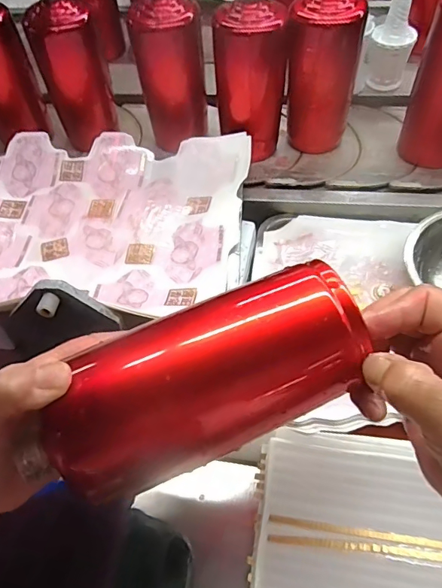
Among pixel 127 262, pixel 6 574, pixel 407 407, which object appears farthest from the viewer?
pixel 127 262

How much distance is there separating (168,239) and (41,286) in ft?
0.545

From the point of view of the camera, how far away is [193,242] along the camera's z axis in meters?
0.497

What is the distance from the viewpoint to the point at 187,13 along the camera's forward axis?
544mm

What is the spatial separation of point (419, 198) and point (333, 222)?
0.347ft

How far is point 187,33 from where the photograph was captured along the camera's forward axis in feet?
1.840

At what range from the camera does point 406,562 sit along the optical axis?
0.328 meters

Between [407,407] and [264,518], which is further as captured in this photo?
[264,518]

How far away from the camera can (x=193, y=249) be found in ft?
1.614

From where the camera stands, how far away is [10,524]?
335 millimetres

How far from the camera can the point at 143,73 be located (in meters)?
0.596

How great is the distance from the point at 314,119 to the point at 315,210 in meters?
0.128

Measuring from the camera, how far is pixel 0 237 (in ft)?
1.712

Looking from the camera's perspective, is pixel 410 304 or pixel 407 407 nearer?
pixel 407 407

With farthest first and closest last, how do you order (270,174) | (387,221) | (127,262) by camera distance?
(270,174), (387,221), (127,262)

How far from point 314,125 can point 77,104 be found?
1.004 feet

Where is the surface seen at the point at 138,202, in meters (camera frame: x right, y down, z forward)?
(-0.098, -0.107, 0.555)

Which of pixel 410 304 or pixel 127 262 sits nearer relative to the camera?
pixel 410 304

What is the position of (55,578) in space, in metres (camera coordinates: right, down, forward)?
(-0.115, 0.198, 0.315)

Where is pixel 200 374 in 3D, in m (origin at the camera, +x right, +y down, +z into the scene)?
(-0.010, 0.040, 0.231)

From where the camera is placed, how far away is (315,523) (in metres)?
0.366

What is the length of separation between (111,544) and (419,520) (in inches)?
9.14

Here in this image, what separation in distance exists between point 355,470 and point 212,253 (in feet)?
0.793
